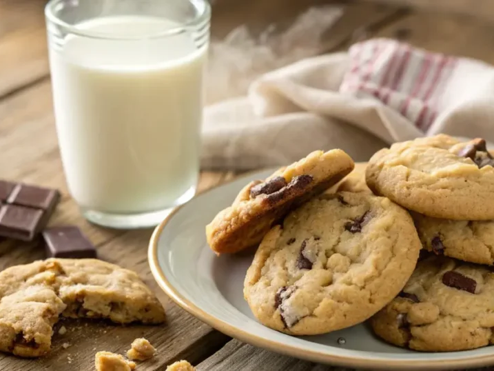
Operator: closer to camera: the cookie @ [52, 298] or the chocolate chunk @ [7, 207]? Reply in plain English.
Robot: That's the cookie.
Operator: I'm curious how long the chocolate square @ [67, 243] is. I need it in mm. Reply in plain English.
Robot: around 25 mm
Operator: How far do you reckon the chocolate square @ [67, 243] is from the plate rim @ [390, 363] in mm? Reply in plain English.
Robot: Somewhere around 189 mm.
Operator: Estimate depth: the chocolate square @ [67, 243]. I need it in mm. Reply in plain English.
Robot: 596 mm, roughly.
